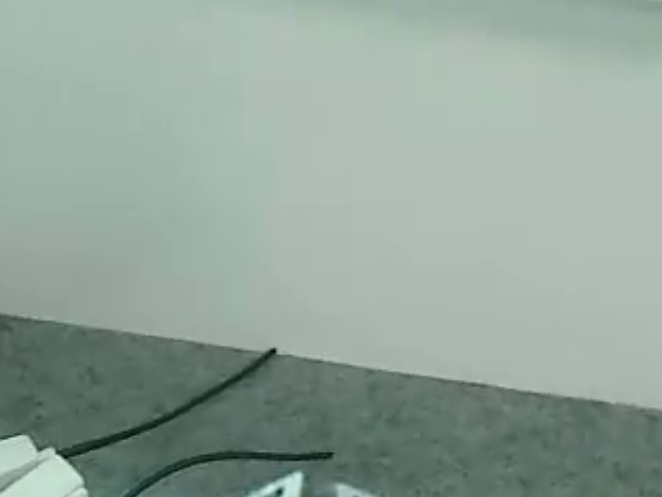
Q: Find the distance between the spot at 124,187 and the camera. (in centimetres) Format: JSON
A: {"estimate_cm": 47.5}
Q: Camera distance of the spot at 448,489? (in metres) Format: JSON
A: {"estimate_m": 0.461}
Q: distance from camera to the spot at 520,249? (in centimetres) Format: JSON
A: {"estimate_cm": 45.7}
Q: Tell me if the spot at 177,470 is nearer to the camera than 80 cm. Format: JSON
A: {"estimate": true}
